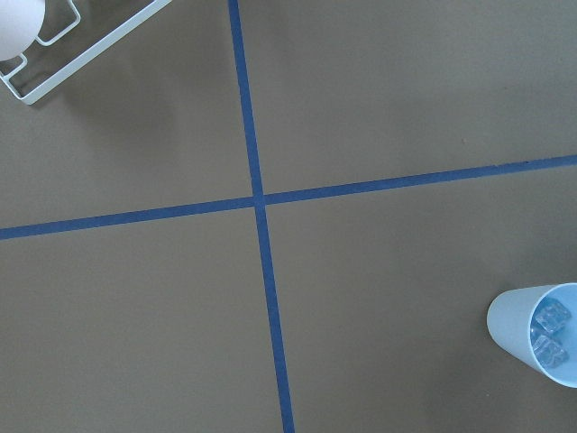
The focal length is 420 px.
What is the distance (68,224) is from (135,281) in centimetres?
8.2

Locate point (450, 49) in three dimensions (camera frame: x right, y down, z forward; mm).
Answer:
(161, -170, 419)

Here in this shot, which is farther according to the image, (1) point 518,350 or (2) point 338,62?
(2) point 338,62

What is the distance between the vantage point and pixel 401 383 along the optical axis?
38.6cm

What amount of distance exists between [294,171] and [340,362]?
18.2cm

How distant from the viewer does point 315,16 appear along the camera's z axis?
16.42 inches

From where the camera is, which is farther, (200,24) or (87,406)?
(200,24)

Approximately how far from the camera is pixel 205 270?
38.9cm

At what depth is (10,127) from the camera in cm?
39.5

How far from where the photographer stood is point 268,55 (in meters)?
0.41

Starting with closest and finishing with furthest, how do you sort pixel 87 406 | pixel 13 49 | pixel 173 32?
pixel 13 49 < pixel 87 406 < pixel 173 32

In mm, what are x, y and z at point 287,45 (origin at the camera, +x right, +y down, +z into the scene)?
(-2, -171, 413)

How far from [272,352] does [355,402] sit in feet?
0.29

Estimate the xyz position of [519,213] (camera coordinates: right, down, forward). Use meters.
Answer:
(0.223, -0.005, 0.406)

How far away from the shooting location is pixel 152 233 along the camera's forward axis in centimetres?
39.1

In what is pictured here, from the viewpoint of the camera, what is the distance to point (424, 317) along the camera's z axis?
393 millimetres

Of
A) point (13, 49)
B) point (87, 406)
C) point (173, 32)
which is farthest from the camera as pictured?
point (173, 32)

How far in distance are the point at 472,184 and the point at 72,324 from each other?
1.303ft

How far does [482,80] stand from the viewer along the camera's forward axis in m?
0.42

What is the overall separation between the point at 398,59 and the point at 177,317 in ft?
1.07

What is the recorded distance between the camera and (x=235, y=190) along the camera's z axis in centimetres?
39.7

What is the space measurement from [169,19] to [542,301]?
43.4 cm
